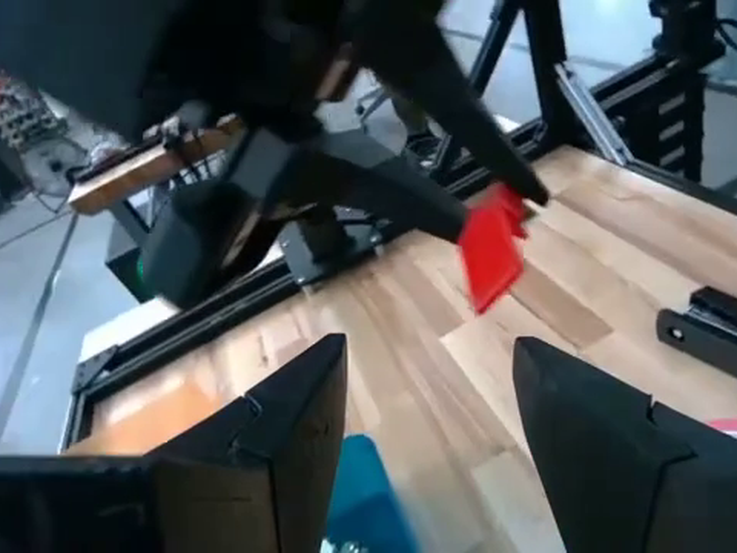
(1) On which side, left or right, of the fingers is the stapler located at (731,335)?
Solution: Pretty sure it's right.
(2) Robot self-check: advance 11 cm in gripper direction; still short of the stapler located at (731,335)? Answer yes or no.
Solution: yes
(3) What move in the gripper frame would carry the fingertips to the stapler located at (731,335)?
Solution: It's 24.4 cm to the right, 10.9 cm down and 23.8 cm forward in the gripper's frame.
